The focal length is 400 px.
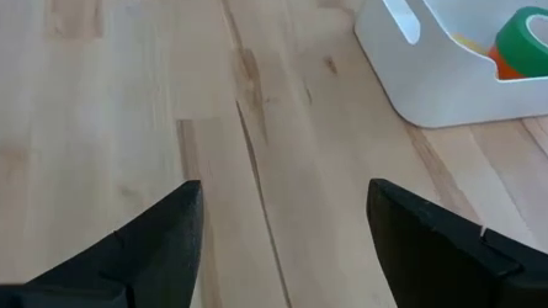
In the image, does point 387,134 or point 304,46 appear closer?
point 387,134

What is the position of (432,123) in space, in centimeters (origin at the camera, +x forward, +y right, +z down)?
(30.0, 11.7, -2.3)

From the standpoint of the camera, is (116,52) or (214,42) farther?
(214,42)

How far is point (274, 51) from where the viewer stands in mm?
319

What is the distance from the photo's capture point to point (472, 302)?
0.222ft

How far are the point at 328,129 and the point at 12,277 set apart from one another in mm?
208

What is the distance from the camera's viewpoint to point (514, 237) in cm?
27.1

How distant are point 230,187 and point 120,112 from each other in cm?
9.0

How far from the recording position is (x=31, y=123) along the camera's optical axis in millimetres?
243

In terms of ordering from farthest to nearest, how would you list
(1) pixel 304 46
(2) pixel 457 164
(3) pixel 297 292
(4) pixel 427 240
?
(1) pixel 304 46, (2) pixel 457 164, (3) pixel 297 292, (4) pixel 427 240

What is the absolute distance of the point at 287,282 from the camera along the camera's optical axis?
0.737ft

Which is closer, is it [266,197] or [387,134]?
[266,197]

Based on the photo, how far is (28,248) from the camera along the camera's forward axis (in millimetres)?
206

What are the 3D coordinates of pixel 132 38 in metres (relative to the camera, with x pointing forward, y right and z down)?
(0.296, -0.108, -0.087)

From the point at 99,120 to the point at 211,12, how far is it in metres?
0.14

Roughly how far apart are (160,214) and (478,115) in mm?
286

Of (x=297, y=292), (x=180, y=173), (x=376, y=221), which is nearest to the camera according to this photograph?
(x=376, y=221)

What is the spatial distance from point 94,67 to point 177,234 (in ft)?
0.78

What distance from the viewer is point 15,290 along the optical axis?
0.03 meters

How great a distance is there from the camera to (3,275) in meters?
0.20

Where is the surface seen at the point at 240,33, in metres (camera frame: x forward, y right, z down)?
(0.322, -0.027, -0.098)

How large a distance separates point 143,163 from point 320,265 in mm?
122

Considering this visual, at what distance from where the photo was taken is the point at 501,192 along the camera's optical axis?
28.9 centimetres
